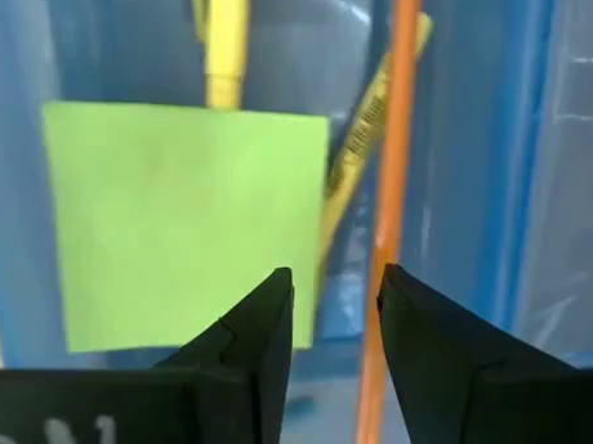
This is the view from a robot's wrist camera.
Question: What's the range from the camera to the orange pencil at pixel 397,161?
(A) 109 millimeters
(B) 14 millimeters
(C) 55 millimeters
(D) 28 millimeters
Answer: A

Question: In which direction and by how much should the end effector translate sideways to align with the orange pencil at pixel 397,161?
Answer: Right 16 millimeters.

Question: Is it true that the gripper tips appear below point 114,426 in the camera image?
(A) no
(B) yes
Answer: A

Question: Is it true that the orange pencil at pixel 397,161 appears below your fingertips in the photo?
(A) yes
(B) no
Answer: B

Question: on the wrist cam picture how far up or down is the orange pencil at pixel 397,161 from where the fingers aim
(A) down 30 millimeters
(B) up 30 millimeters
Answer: B

